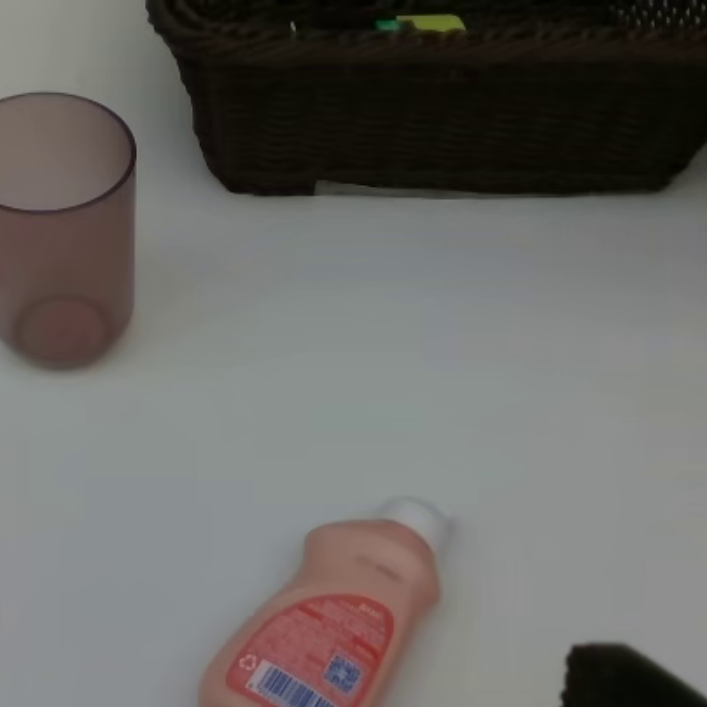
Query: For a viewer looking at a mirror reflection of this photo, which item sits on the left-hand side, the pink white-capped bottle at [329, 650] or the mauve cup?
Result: The pink white-capped bottle.
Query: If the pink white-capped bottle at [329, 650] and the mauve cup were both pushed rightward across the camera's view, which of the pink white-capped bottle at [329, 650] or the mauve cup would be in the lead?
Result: The pink white-capped bottle.
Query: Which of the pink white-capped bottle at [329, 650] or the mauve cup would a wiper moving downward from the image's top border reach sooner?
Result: The mauve cup.
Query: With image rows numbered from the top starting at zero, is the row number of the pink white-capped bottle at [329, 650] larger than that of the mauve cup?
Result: Yes.
